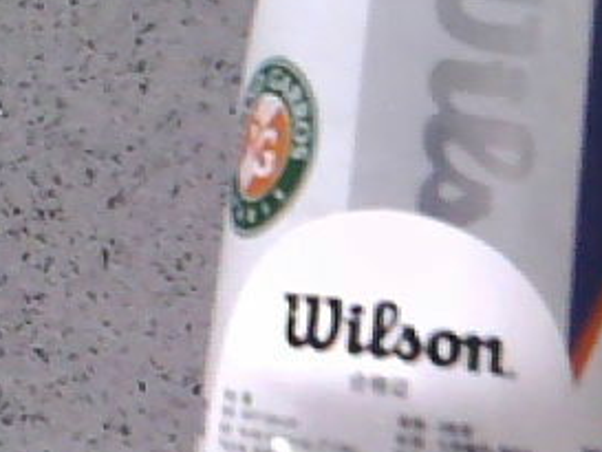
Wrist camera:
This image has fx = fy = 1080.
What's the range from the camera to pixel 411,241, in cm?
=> 16.1
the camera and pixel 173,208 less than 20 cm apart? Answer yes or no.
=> No
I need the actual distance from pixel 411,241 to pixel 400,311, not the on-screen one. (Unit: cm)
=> 1.1
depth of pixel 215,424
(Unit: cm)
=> 16.9
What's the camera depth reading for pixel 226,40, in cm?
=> 25.9
